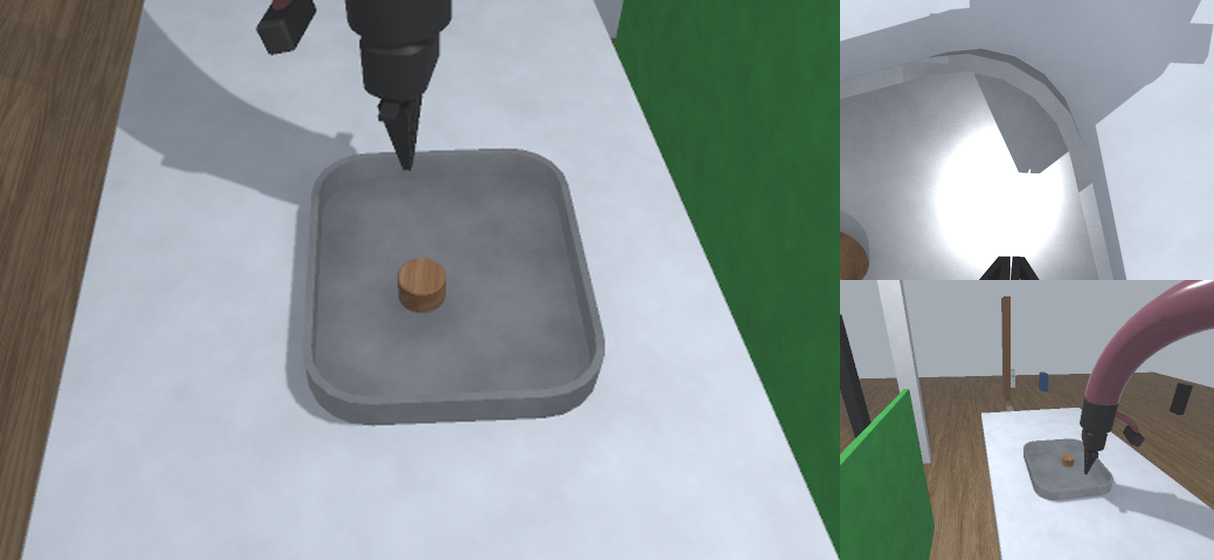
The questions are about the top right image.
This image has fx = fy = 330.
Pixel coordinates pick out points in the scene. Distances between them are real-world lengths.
pixel [979, 10] to pixel [1176, 234] dist: 0.145 metres.
pixel [1201, 19]–pixel [1041, 161] distance: 0.091 metres.
camera-to-pixel [979, 10] distance: 0.140 metres.
distance from camera to pixel [956, 193]: 0.165 metres.
